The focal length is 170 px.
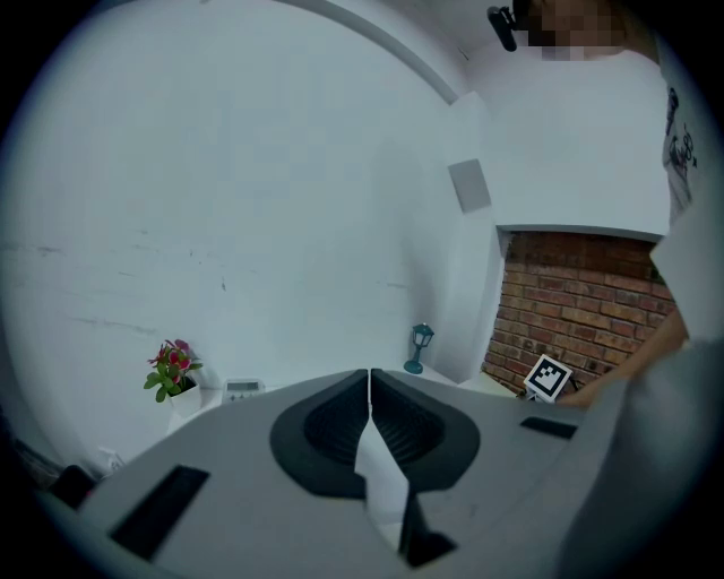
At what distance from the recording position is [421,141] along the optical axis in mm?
538

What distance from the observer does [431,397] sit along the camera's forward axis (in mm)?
70

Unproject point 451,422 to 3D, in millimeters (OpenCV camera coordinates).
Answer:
(33, 51, 51)

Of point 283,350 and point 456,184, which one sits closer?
point 283,350

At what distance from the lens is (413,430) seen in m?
0.07

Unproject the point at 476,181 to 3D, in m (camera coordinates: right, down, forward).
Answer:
(0.479, -0.459, 0.588)

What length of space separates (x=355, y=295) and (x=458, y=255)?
1.870ft

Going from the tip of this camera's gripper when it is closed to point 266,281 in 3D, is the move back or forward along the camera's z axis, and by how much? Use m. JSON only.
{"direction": "forward", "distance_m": 0.240}

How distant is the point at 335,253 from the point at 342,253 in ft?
0.06

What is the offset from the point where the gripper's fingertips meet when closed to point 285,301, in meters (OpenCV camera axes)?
(-0.196, -0.021, 0.269)

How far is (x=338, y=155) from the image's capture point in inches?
15.29

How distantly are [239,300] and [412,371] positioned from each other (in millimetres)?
592

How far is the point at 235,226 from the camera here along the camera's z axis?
297 mm

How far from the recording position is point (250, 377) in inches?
13.65

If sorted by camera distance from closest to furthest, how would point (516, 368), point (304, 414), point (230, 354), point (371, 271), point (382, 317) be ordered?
point (304, 414) < point (230, 354) < point (371, 271) < point (382, 317) < point (516, 368)

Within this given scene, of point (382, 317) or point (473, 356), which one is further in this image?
point (473, 356)

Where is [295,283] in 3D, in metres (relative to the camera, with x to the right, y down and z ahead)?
(-0.165, -0.011, 0.387)

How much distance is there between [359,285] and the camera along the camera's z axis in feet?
1.59

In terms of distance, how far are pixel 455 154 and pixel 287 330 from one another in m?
0.94

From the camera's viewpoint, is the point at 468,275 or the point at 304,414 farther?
the point at 468,275

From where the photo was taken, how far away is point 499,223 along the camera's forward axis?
632 millimetres

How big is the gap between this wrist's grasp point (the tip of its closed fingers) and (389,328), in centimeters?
47.8

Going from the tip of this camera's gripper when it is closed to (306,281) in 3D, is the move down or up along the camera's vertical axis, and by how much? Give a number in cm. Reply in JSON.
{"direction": "up", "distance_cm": 7.0}

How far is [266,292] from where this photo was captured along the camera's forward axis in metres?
0.35

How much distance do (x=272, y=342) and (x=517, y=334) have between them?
0.99 m

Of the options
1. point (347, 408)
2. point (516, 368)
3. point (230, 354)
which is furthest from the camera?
point (516, 368)

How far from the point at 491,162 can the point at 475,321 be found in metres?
0.76
